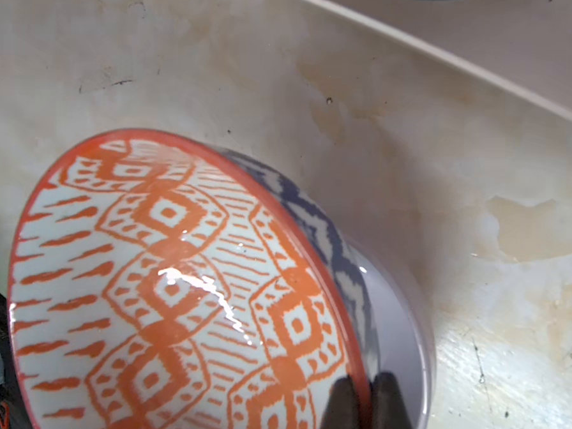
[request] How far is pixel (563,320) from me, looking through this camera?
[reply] ~18.8 cm
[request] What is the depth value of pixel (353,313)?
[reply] ~9.5 cm
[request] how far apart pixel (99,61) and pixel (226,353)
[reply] ~21.6 cm
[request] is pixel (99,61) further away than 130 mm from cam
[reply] yes
